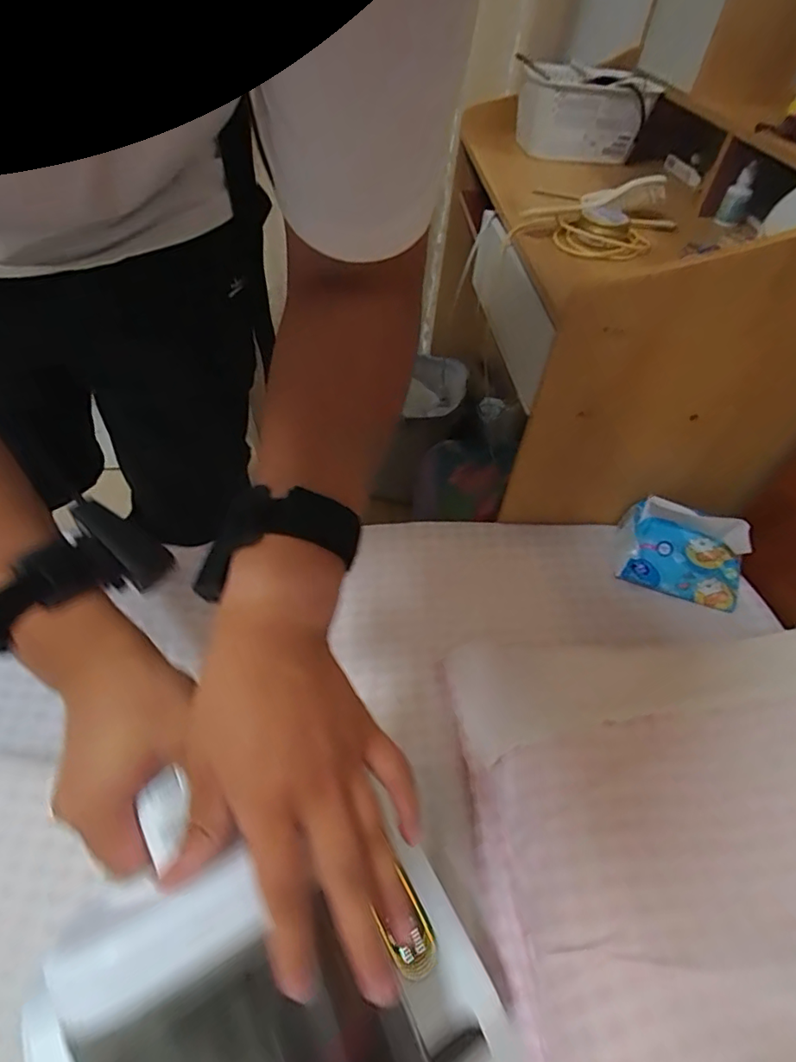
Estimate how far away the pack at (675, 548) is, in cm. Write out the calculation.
Opposite edges: (616, 535), (741, 568)
True size ~ 15.0 cm
Apparent size = sqrt((741 - 616)**2 + (568 - 535)**2) = 129 px
Focal length ~ 530 px
Depth = focal length * true size / apparent size = 530 * 15.0 / 129 = 61.6 cm
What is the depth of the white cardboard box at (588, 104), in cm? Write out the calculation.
Opposite edges: (517, 95), (660, 95)
True size ~ 23.0 cm
Apparent size = 660 - 517 = 143 px
Depth = focal length * true size / apparent size = 530 * 23.0 / 143 = 85.2 cm
